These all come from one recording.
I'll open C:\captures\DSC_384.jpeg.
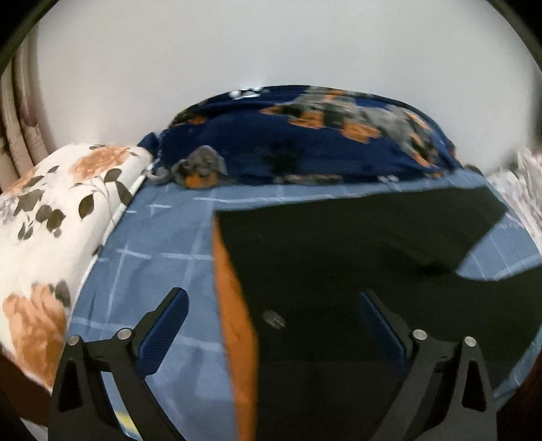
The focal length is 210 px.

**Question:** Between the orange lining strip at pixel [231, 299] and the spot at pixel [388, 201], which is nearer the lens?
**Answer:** the orange lining strip at pixel [231, 299]

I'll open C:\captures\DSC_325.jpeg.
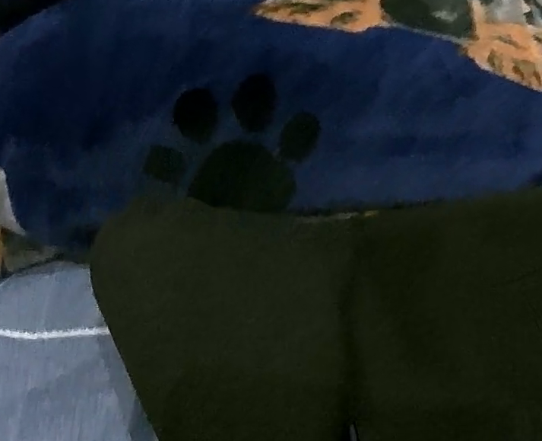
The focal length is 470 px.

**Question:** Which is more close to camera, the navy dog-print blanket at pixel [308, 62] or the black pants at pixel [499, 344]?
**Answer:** the black pants

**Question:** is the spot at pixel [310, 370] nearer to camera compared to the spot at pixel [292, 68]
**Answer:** yes

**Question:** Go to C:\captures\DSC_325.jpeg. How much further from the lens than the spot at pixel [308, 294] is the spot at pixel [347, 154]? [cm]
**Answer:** 5.5 cm

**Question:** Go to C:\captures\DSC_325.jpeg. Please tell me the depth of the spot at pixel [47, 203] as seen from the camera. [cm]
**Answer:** 20.8 cm

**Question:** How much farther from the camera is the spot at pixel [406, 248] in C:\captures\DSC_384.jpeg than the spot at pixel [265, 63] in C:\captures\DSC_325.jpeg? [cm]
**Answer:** 4.1 cm

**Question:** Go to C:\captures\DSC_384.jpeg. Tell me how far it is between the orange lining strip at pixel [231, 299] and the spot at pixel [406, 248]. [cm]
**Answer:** 23.9 cm

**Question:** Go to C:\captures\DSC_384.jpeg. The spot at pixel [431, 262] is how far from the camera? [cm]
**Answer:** 22.5 cm

